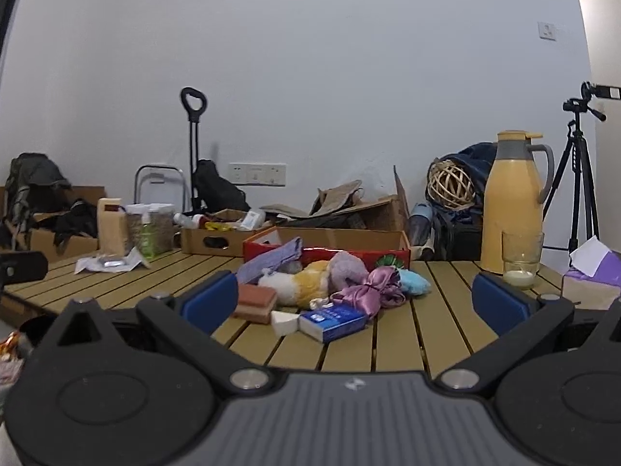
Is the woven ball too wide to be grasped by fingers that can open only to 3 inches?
Yes
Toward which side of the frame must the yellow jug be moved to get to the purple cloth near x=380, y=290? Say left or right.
Left
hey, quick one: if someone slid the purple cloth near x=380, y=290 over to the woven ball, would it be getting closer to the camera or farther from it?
Farther
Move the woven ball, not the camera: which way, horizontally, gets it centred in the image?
Left
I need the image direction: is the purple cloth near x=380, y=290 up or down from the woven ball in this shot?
Down
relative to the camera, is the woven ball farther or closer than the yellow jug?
Farther
